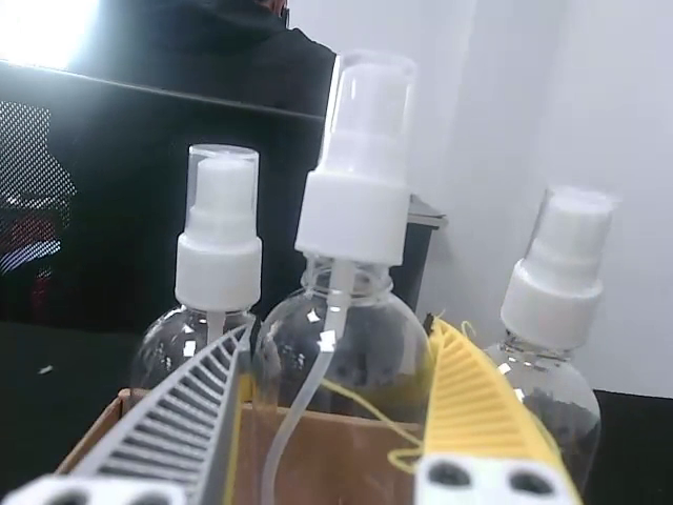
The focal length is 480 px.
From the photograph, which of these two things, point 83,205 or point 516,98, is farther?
point 516,98

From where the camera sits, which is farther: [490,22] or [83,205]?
[490,22]

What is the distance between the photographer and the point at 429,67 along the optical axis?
1.228 m

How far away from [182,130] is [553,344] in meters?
0.485

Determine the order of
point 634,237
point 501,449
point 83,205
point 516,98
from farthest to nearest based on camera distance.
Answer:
point 516,98
point 634,237
point 83,205
point 501,449

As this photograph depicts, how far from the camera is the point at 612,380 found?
89.7 centimetres

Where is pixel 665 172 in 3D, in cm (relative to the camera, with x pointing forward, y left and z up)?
(80.5, -57.3, 12.4)

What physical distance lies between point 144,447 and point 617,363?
1.005m

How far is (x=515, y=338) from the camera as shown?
0.155 metres

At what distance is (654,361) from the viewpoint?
2.647ft

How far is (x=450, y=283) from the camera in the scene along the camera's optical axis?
1.323 m

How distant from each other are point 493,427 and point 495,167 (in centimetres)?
121.7

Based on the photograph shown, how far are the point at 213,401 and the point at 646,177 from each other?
959 millimetres

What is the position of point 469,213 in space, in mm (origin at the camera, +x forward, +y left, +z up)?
(1256, -381, 86)

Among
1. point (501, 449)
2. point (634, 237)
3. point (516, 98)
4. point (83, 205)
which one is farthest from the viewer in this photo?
point (516, 98)

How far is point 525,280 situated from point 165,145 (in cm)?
48.4

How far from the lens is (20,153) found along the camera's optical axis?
56.1cm

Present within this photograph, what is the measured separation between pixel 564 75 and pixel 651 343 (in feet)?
1.949

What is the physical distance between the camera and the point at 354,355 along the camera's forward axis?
0.356ft

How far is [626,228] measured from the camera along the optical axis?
88.1 centimetres

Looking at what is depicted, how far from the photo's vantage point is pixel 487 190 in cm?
123.1

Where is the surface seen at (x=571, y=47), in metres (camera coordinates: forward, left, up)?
(1.042, -0.537, 0.430)
